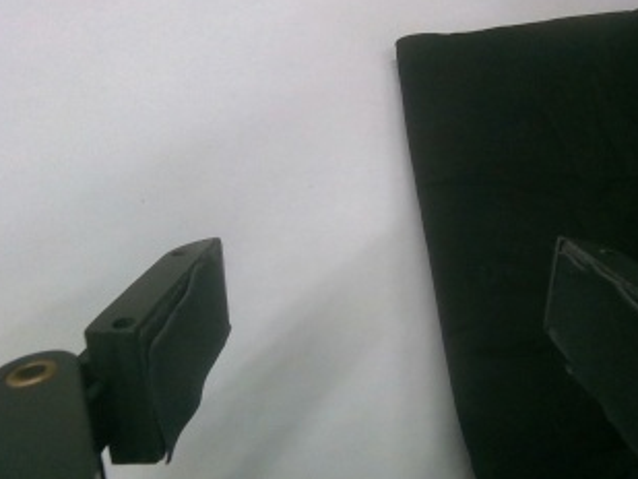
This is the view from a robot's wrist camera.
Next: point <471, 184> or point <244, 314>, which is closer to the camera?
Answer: point <244, 314>
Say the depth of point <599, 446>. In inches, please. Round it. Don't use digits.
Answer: five inches
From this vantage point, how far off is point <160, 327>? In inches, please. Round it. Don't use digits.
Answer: three inches
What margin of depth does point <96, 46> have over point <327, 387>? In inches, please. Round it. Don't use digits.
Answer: three inches
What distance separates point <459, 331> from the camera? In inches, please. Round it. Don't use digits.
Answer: six inches
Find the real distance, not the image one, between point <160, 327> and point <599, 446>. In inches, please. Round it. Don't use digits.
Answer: five inches
